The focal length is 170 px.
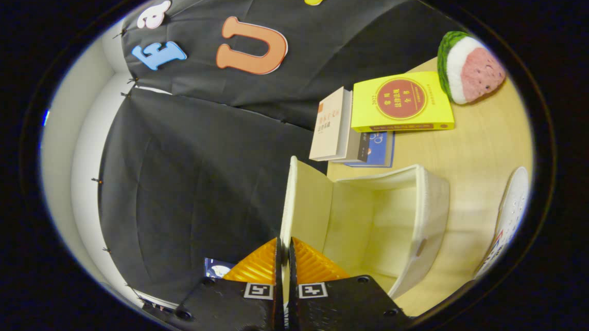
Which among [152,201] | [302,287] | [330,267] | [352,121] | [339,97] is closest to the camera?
[302,287]

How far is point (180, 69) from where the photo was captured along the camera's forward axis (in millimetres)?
583

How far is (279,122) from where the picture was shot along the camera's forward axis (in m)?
0.92

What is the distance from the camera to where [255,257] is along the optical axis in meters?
0.10

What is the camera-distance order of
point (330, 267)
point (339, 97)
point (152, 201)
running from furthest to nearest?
point (152, 201) > point (339, 97) > point (330, 267)

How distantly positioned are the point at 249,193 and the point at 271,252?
828 mm

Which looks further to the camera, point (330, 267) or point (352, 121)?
point (352, 121)

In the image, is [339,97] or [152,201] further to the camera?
[152,201]

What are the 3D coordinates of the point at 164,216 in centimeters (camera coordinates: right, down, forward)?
(-77.4, 34.9, 71.6)

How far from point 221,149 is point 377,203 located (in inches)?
31.99

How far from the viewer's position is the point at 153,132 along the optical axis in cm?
73.5

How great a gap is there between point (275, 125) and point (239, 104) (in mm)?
257

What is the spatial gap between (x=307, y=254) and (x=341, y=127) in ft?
1.41

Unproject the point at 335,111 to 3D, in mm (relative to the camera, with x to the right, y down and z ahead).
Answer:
(134, -201, 505)

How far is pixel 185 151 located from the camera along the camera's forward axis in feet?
2.63

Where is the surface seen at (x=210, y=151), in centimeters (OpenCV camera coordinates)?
(-46.6, -9.1, 84.2)

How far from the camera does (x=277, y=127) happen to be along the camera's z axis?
91.7 cm

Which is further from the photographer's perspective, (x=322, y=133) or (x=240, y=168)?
(x=240, y=168)

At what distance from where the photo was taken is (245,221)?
886 mm

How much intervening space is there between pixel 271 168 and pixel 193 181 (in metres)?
0.46

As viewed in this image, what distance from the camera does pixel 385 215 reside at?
0.34 metres

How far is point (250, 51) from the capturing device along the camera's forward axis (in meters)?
0.49

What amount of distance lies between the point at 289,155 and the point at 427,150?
0.73 meters
